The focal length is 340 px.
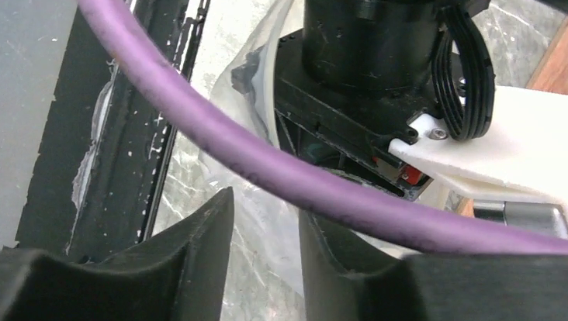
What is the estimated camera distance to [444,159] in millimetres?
114

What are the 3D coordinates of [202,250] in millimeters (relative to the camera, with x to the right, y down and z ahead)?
(-22, 25, 92)

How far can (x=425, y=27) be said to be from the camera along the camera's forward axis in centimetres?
11.6

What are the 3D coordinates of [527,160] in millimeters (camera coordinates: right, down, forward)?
(77, 0, 107)

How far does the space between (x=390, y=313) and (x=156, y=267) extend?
0.045 metres

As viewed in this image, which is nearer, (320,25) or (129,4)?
(320,25)

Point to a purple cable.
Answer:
(198,126)

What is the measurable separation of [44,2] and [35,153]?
153 mm

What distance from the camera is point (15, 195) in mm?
316

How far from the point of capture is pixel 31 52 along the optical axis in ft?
1.067

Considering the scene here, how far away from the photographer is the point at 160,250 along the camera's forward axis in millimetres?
81

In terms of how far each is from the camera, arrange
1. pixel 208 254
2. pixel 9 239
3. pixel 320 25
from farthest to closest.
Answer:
pixel 9 239 → pixel 320 25 → pixel 208 254

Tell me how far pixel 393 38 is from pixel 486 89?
0.035 metres

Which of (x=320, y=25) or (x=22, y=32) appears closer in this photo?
(x=320, y=25)

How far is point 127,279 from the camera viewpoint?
1.86 inches

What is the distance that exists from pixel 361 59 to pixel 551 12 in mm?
374

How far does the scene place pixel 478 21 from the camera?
0.360 metres

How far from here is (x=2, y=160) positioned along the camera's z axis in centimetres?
31.8
